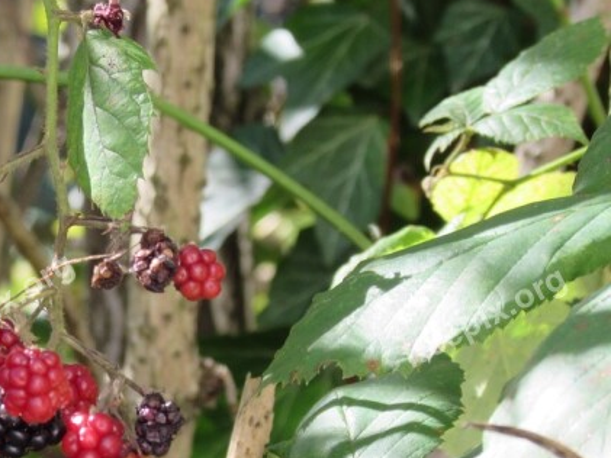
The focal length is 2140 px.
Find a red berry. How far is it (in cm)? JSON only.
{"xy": [34, 384], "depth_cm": 41.7}
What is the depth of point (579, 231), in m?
0.379
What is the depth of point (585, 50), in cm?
49.8
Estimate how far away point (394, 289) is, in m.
0.395
